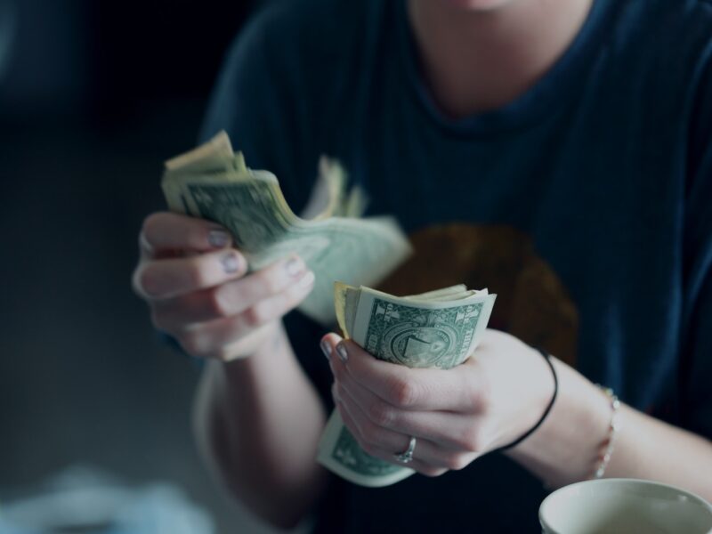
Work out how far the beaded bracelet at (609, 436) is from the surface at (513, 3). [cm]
31.4cm
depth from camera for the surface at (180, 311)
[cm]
85.8cm
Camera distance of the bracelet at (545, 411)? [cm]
78.3cm
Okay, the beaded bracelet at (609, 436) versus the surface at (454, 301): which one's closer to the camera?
The surface at (454, 301)
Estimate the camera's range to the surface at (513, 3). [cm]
93.7cm
